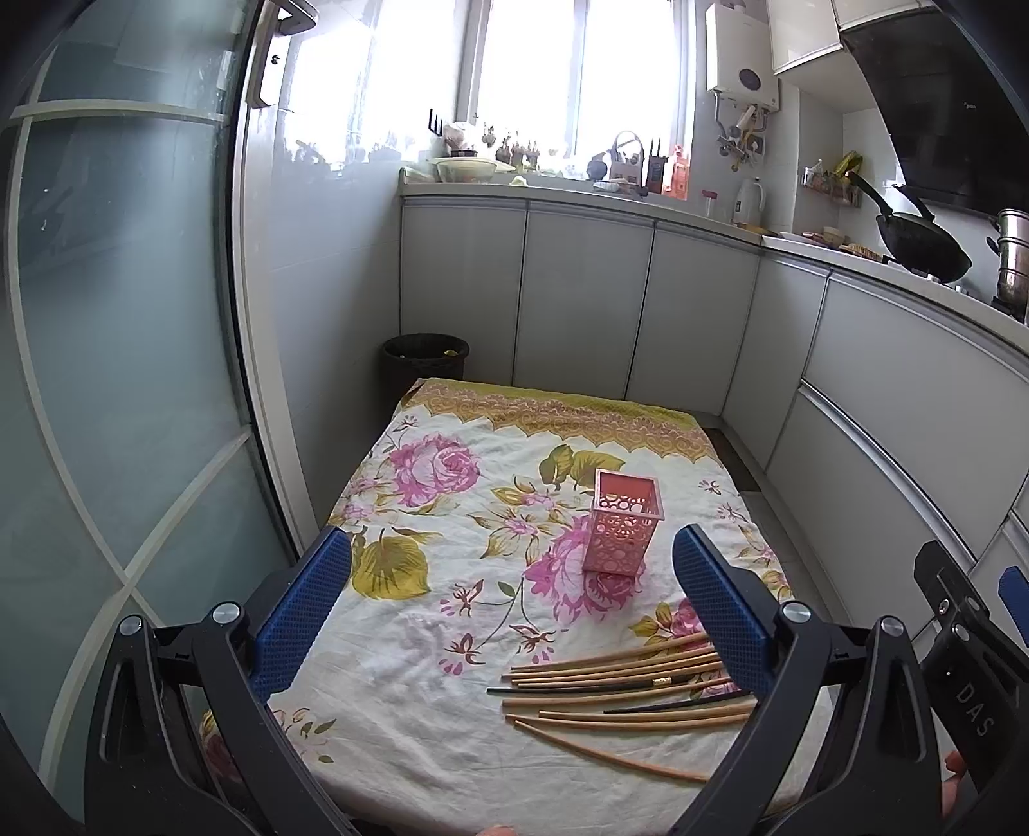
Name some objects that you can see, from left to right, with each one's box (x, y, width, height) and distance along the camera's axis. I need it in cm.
1. floral tablecloth: [270, 380, 520, 456], 50.3 cm
2. black trash can: [381, 333, 88, 82], 101.5 cm
3. pink pen holder: [583, 469, 81, 108], 43.4 cm
4. orange bottle: [669, 145, 20, 56], 146.3 cm
5. electric kettle: [732, 177, 33, 49], 132.4 cm

